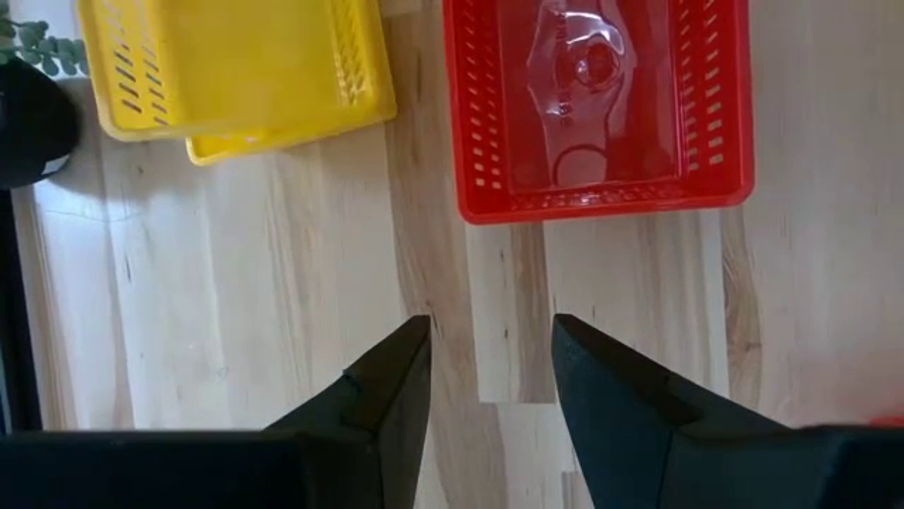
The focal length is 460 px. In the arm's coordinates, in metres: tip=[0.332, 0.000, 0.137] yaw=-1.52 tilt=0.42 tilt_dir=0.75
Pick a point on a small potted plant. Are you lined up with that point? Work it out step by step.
Small potted plant: at (38, 115)
Spot straight below the gripper: (551, 283)
Gap right in the image ≈ -0.331 m
Gap up in the image ≈ 0.111 m
Image right, in the arm's axes = (cos(yaw), sin(yaw)) = (cos(-1.52), sin(-1.52)) = (0.051, -0.999)
Image up, in the arm's axes = (-sin(yaw), cos(yaw)) = (0.999, 0.051)
Move = gap right · image right + gap up · image up = -0.331 · (0.051, -0.999) + 0.111 · (0.999, 0.051) = (0.094, 0.336) m
Target = tip + move = (0.332, 0.000) + (0.094, 0.336) = (0.426, 0.336) m
Distance to move = √(0.094² + 0.336²) = 0.349 m
Lined up (within 0.02 m)? 0.349 ≥ 0.02, so no
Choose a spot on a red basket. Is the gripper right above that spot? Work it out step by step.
Red basket: at (601, 84)
Spot straight below the gripper: (551, 283)
Gap right in the image ≈ 0.026 m
Gap up in the image ≈ 0.106 m
Image right, in the arm's axes = (cos(yaw), sin(yaw)) = (cos(-1.52), sin(-1.52)) = (0.051, -0.999)
Image up, in the arm's axes = (-sin(yaw), cos(yaw)) = (0.999, 0.051)
Move = gap right · image right + gap up · image up = 0.026 · (0.051, -0.999) + 0.106 · (0.999, 0.051) = (0.107, -0.021) m
Target = tip + move = (0.332, 0.000) + (0.107, -0.021) = (0.439, -0.021) m
Distance to move = √(0.107² + (-0.021)²) = 0.109 m
Lined up (within 0.02 m)? 0.109 ≥ 0.02, so no
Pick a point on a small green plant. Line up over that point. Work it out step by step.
Small green plant: at (54, 54)
Spot straight below the gripper: (551, 283)
Gap right in the image ≈ -0.318 m
Gap up in the image ≈ 0.150 m
Image right, in the arm's axes = (cos(yaw), sin(yaw)) = (cos(-1.52), sin(-1.52)) = (0.051, -0.999)
Image up, in the arm's axes = (-sin(yaw), cos(yaw)) = (0.999, 0.051)
Move = gap right · image right + gap up · image up = -0.318 · (0.051, -0.999) + 0.150 · (0.999, 0.051) = (0.134, 0.325) m
Target = tip + move = (0.332, 0.000) + (0.134, 0.325) = (0.466, 0.325) m
Distance to move = √(0.134² + 0.325²) = 0.352 m
Lined up before the move (within 0.02 m)? 0.352 ≥ 0.02, so no
